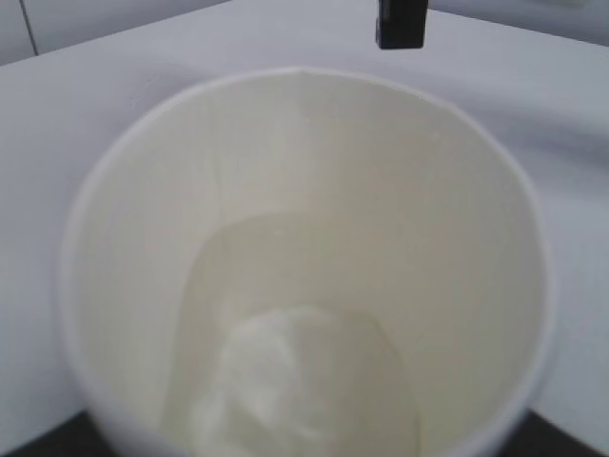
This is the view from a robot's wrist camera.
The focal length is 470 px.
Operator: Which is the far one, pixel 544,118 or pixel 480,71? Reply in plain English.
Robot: Pixel 480,71.
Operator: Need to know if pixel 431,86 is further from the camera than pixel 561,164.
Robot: yep
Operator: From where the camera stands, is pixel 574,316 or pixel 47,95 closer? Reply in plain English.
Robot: Pixel 574,316, I think.
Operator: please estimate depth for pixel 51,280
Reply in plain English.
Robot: Roughly 18.3 cm.
